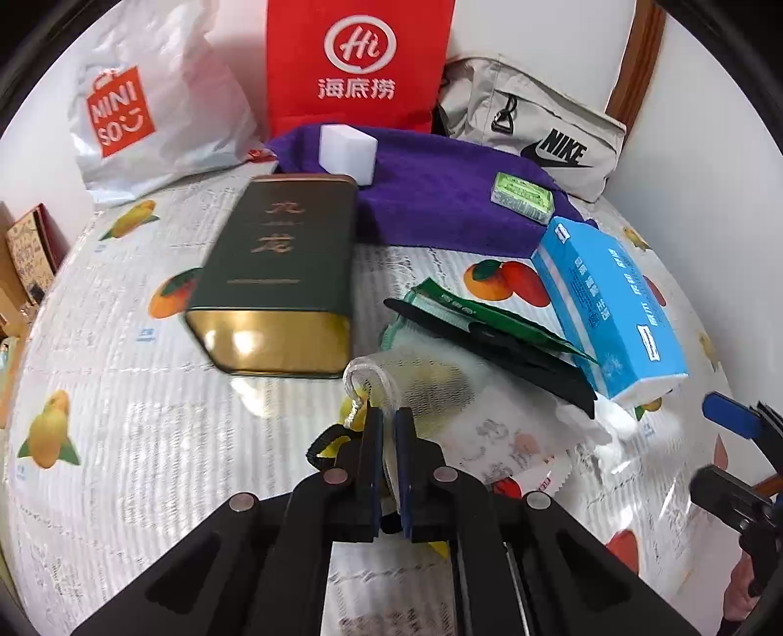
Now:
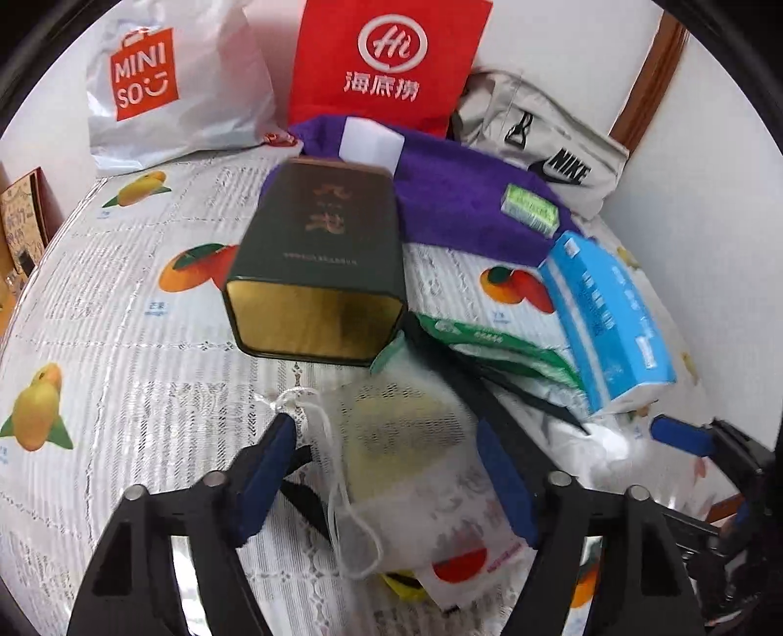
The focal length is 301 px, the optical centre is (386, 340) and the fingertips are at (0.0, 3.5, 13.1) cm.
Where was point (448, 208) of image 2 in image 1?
[425, 206]
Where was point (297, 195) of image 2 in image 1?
[251, 217]
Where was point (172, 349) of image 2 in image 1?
[159, 372]
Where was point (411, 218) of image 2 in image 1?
[385, 221]
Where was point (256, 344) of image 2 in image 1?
[229, 364]
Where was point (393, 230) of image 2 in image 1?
[345, 242]
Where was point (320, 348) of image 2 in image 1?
[286, 364]
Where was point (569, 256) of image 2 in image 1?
[561, 242]
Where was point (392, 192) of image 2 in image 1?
[353, 200]
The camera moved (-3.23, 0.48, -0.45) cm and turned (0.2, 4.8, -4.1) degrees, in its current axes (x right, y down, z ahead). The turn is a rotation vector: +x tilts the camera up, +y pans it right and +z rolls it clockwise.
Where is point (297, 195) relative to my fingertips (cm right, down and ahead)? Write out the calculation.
Same point in image 1: (251, 217)
Lens distortion: too large to triangulate
Depth by eye ≈ 14.0 cm
Right of the camera ≈ -4.7 cm
Down from the camera ≈ -7.6 cm
From the fingertips = (right, down, depth) - fingertips = (-4.7, -7.6, 14.0) - (0.0, 3.5, 13.1) = (-4.7, -11.1, 0.9) cm
Between the fingers? no
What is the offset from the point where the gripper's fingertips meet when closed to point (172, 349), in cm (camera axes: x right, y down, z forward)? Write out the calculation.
Same point in image 1: (159, 372)
Lens distortion: too large to triangulate
Depth by eye ≈ 14.2 cm
Right of the camera ≈ -12.4 cm
Down from the camera ≈ 0.5 cm
From the fingertips = (right, down, depth) - fingertips = (-12.4, 0.5, 14.2) - (0.0, 3.5, 13.1) = (-12.4, -3.0, 1.1) cm
Between the fingers? no
